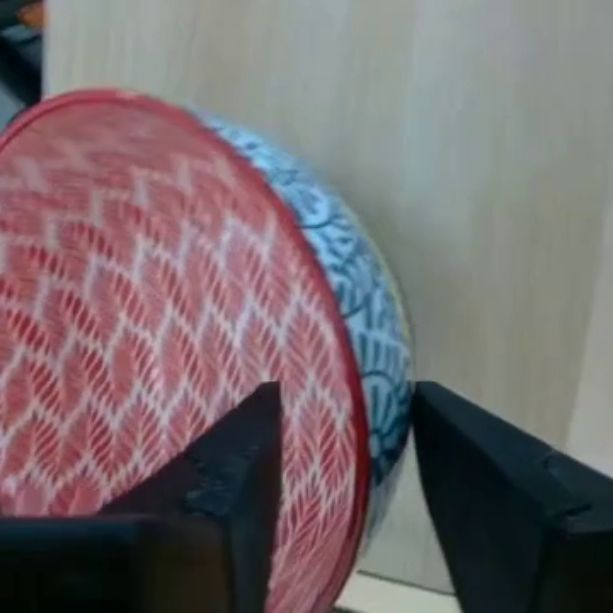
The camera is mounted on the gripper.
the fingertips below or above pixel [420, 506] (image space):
Above
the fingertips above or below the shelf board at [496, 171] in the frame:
Below
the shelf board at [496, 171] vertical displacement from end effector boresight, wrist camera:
Up 37 mm
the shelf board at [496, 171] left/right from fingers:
Right 57 mm
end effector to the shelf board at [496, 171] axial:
95 mm
